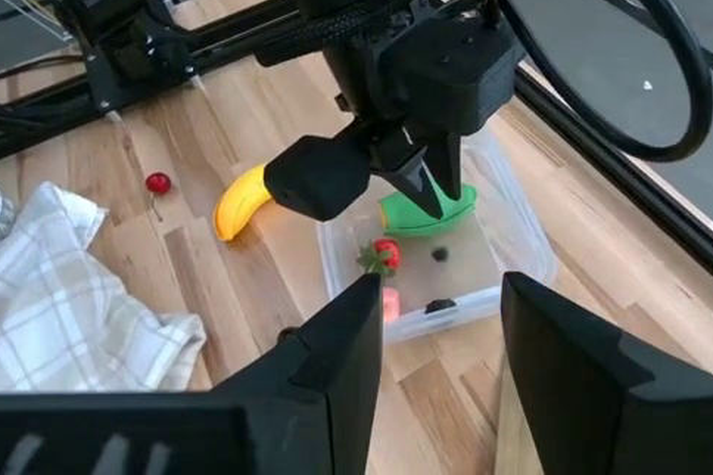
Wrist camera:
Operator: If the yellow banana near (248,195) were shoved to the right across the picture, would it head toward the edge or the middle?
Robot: the middle
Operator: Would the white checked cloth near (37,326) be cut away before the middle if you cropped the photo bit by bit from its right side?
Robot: no
